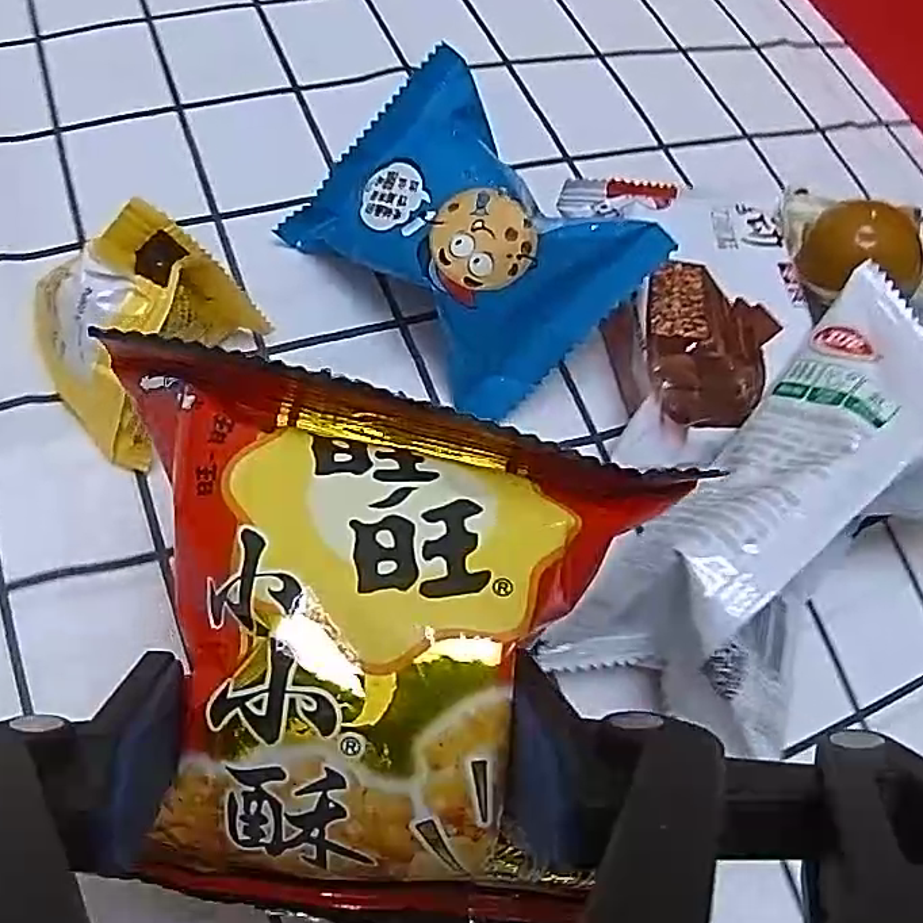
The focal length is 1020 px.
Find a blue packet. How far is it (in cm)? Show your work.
Location: (425, 205)
Endpoints: (362, 134), (582, 338)
Span in pixels = √((582 − 362)² + (338 − 134)²) = 300 px
Actual span ≈ 7.8 cm
Depth = focal length × actual span ÷ span in pixels = 1020 × 7.8 ÷ 300 = 26.5 cm
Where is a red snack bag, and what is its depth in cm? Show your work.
Location: (372, 547)
Endpoints: (258, 895), (397, 397)
Span in pixels = √((397 − 258)² + (895 − 397)²) = 517 px
Actual span ≈ 7.6 cm
Depth = focal length × actual span ÷ span in pixels = 1020 × 7.6 ÷ 517 = 15.0 cm
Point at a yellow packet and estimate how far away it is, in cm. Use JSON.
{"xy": [146, 278], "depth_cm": 22.0}
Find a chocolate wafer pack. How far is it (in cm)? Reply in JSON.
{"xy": [711, 328], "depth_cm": 24.7}
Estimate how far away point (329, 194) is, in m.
0.264
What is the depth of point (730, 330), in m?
0.247
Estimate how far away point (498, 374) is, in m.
0.249
